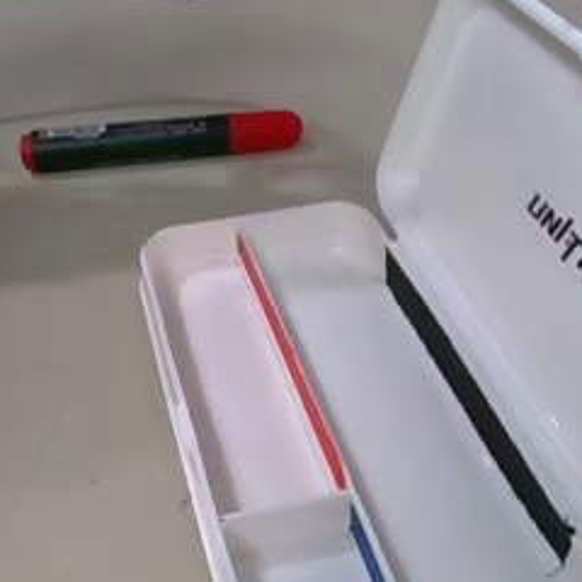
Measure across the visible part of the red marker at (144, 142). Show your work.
Physical span ≈ 12.1 cm
Edge pixels: (20, 154), (303, 127)
Span in the image = √((303 - 20)² + (154 - 127)²) = 284 px
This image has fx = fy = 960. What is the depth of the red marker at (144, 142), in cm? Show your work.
Distance from the camera = focal length × physical span / span in the image = 960 × 12.1 / 284 = 40.9 cm
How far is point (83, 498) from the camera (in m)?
0.276
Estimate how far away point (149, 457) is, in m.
0.285
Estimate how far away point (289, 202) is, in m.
0.387
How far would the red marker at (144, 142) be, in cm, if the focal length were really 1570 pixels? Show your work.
Distance from the camera = focal length × physical span / span in the image = 1570 × 12.1 / 284 = 66.9 cm
